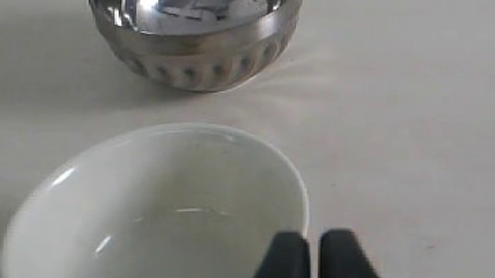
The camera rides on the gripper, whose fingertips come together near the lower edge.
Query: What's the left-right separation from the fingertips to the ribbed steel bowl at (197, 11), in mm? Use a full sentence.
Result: Taken left-right from the claw, the ribbed steel bowl at (197, 11) is located 81 millimetres to the left.
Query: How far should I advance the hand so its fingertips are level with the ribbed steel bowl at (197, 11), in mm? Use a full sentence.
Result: Projected onto the approach axis, the distance from the fingertips to the ribbed steel bowl at (197, 11) comes to 360 millimetres.
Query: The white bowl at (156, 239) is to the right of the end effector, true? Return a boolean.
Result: false
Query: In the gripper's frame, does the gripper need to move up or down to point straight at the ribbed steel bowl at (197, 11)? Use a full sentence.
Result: In the end effector's frame, the vertical direction toward the ribbed steel bowl at (197, 11) is down.
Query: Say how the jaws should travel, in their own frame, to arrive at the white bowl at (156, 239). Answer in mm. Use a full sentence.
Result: In gripper coordinates, the offset from the fingertips to the white bowl at (156, 239) is 80 millimetres to the left, 115 millimetres down and 195 millimetres forward.
